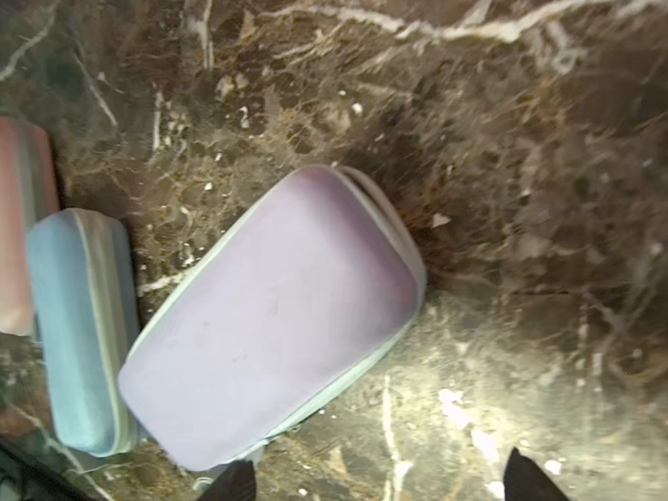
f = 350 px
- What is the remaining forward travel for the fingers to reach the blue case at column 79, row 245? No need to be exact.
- Roughly 17 centimetres ahead of the tips.
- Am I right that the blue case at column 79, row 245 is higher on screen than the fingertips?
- Yes.
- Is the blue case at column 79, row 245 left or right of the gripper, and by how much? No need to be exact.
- Approximately 21 centimetres to the left.
